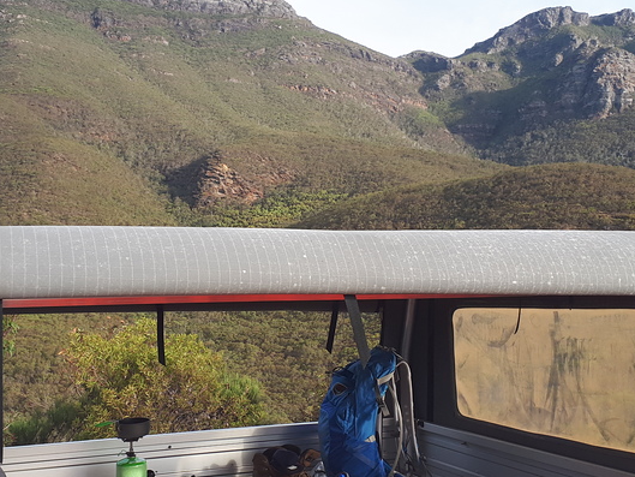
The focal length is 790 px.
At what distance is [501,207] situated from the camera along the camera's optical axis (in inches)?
953

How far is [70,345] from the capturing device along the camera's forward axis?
11.3 metres

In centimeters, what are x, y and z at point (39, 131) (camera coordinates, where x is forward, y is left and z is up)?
(3170, 1143, 440)

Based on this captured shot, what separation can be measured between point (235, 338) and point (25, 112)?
21.2m

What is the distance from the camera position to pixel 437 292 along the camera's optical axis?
238cm

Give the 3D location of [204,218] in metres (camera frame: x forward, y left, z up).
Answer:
(29.66, 4.28, 0.77)

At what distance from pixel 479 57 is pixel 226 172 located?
1541 inches

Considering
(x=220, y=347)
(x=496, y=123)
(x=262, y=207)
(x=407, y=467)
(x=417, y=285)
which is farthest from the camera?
(x=496, y=123)

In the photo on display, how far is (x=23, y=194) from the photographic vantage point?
84.0 ft

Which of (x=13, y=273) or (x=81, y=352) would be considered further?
(x=81, y=352)

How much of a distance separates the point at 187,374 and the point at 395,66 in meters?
55.2

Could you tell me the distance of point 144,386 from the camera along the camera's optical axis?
29.9 feet

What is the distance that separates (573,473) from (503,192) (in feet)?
73.3

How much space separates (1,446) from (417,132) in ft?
168

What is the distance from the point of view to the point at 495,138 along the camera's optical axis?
51.1 m

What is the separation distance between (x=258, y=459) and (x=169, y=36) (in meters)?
52.2

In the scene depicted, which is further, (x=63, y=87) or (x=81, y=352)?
(x=63, y=87)

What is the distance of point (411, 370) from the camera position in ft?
15.3

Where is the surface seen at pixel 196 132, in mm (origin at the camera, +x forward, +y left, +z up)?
(37356, 5782, 5025)

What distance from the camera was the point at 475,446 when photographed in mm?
4147

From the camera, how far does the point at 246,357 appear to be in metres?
15.2

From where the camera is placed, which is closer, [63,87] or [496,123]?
[63,87]

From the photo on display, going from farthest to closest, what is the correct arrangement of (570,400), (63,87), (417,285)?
(63,87) > (570,400) > (417,285)
